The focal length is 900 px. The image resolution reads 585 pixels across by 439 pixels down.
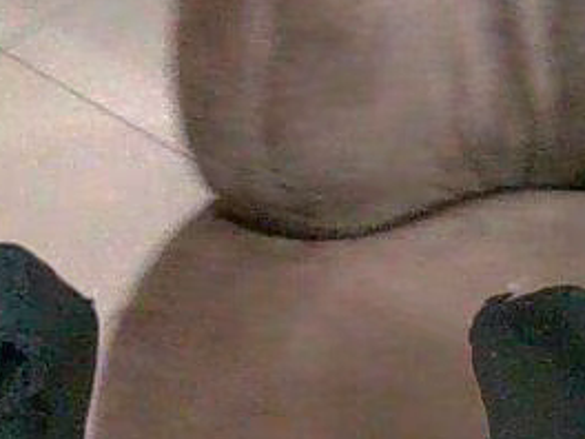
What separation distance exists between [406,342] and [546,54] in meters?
0.202

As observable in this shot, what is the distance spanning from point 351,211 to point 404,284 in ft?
0.191

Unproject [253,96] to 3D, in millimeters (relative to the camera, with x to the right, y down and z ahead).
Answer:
(-23, -72, 534)

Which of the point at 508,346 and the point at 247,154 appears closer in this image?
the point at 508,346

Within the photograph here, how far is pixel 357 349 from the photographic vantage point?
1.738 feet

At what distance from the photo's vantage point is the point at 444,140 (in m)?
0.590

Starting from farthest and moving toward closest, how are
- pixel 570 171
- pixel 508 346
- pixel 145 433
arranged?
pixel 570 171 > pixel 145 433 > pixel 508 346

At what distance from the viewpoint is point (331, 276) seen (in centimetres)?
58.1

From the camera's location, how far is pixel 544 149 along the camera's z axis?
2.038 ft

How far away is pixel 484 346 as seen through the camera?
0.104m

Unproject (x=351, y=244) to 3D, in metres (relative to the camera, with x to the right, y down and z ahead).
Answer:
(0.038, 0.017, 0.605)

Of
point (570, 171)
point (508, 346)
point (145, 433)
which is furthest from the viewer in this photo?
point (570, 171)

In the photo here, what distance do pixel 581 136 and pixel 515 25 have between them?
99mm

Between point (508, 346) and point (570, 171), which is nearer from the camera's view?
point (508, 346)

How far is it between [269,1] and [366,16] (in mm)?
57

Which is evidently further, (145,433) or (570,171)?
(570,171)

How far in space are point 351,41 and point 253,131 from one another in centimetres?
7.8

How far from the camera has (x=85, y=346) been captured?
3.58 inches

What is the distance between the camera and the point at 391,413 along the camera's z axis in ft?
1.619

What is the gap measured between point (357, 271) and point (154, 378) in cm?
14.6

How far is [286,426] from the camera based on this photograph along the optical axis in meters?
0.493

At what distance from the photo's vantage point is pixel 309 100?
1.753ft

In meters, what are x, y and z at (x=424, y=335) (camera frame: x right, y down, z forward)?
(0.076, 0.068, 0.535)
